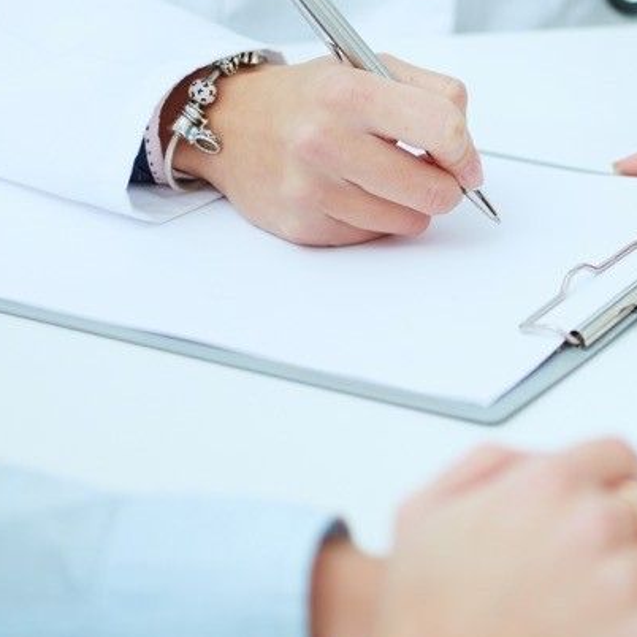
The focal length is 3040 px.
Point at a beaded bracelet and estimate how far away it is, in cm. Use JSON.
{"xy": [198, 114], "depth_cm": 113.7}
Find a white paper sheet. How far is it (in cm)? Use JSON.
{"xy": [278, 281], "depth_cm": 105.6}
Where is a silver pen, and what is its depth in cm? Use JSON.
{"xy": [341, 35], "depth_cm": 110.2}
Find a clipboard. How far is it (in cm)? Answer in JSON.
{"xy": [490, 414], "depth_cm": 96.2}
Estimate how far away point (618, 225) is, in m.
1.093
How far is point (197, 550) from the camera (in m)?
0.859
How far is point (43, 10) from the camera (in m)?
1.182
